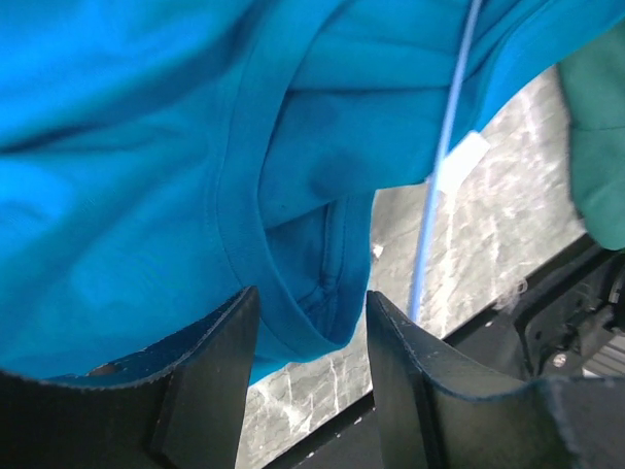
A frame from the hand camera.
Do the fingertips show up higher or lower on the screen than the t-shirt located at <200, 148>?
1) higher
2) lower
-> 2
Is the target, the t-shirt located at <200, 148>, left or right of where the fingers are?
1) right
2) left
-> 2
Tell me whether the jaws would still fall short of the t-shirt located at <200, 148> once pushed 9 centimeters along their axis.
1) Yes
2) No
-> 2
